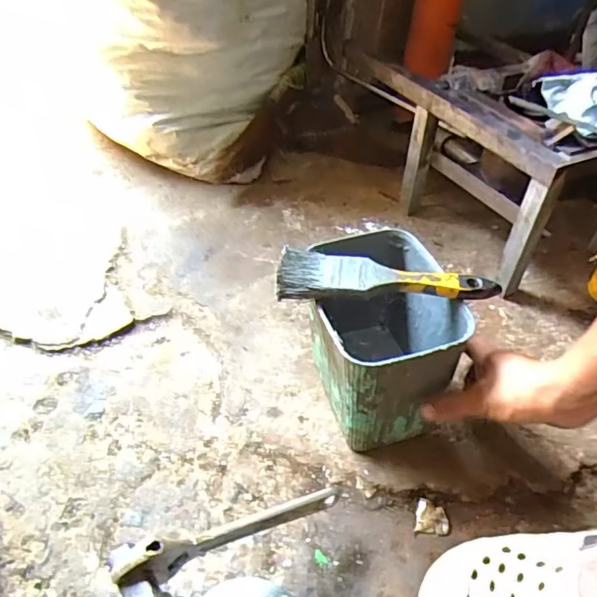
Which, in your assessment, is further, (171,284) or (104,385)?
(171,284)

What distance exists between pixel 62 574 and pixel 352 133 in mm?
831

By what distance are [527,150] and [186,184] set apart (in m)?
0.580

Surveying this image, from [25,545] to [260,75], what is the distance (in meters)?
0.763

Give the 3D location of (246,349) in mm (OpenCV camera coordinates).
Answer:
(-64, 63, 637)

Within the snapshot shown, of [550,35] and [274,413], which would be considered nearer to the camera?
[274,413]

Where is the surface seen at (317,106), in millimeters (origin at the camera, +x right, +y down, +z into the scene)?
(36, -366, 986)

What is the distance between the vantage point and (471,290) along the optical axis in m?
0.445

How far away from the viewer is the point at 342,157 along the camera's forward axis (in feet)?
3.252

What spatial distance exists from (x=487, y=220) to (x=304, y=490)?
0.537 meters

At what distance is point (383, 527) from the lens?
48.9cm

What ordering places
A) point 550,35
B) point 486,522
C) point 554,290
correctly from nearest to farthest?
1. point 486,522
2. point 554,290
3. point 550,35

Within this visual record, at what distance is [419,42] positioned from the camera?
109.3cm

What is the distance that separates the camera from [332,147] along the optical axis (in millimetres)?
992

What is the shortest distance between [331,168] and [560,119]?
0.451 metres

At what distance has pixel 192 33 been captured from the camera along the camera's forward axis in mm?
799

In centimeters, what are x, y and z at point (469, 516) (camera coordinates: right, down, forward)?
(16.4, 20.9, 49.6)

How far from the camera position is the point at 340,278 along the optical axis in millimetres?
451

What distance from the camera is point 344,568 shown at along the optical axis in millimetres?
462

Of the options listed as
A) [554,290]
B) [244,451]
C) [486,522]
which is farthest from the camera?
[554,290]

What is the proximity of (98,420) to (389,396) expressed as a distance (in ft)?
1.081

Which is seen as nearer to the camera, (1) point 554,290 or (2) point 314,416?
(2) point 314,416

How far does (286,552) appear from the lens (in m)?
0.472
